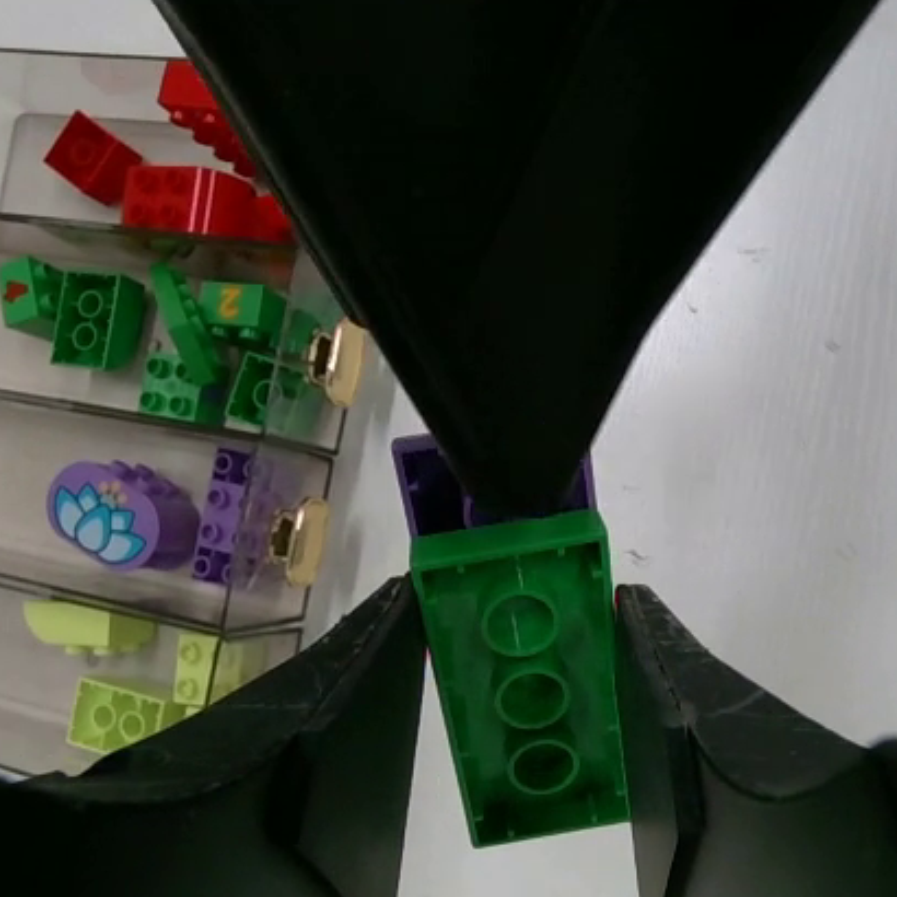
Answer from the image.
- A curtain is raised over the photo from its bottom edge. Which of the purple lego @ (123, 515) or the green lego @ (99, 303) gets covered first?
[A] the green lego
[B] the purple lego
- B
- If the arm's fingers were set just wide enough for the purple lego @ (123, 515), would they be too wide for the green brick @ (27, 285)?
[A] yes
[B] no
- A
